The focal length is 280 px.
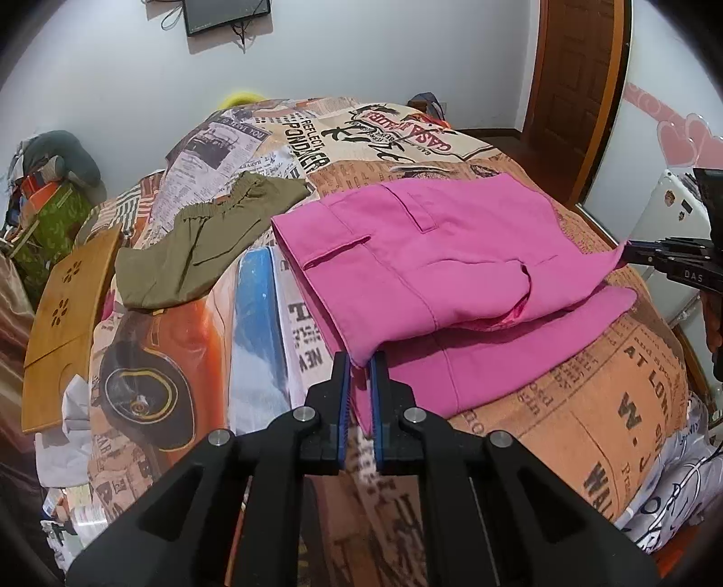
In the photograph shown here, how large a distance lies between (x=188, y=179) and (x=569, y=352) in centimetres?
66.9

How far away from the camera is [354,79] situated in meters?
1.213

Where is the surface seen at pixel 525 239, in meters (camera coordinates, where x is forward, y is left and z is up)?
(0.208, -0.140, 0.045)

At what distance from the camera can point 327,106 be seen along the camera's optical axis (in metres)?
0.608

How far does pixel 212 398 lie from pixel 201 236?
10.50 inches

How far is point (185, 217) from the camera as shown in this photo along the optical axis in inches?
15.23

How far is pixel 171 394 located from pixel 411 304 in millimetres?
254

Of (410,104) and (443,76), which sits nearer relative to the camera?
(410,104)

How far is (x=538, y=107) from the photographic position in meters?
1.484

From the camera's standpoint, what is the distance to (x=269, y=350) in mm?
170

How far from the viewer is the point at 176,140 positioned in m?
1.050

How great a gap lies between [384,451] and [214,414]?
0.678ft

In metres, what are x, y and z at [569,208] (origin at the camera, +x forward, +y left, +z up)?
(1.144, -1.113, 0.446)

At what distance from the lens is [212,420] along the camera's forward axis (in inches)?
7.92

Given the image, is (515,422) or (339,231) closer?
(515,422)

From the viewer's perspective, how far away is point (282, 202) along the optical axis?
1.160 ft

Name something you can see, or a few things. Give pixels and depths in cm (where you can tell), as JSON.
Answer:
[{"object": "pink pants", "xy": [433, 252], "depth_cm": 17.1}, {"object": "olive shorts", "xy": [203, 239], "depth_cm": 36.8}, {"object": "bed", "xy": [623, 406]}, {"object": "wooden board", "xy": [68, 325]}]

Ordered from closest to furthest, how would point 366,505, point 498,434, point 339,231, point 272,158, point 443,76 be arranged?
point 498,434 < point 366,505 < point 339,231 < point 272,158 < point 443,76
